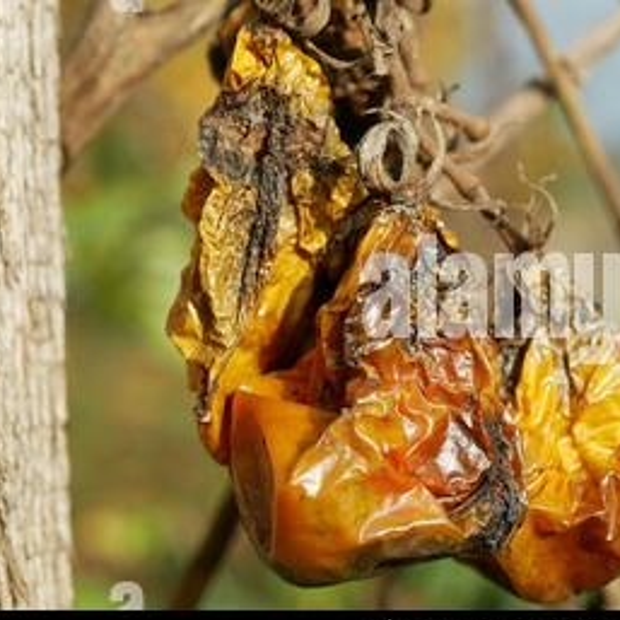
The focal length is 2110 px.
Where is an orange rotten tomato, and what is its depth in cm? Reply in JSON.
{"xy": [589, 459], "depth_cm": 32.4}
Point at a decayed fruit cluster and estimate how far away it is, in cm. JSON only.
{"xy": [392, 401], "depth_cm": 29.8}
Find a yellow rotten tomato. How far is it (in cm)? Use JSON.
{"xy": [256, 218], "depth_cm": 31.1}
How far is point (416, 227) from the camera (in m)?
0.306
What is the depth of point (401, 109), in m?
0.307
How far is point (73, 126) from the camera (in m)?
0.374
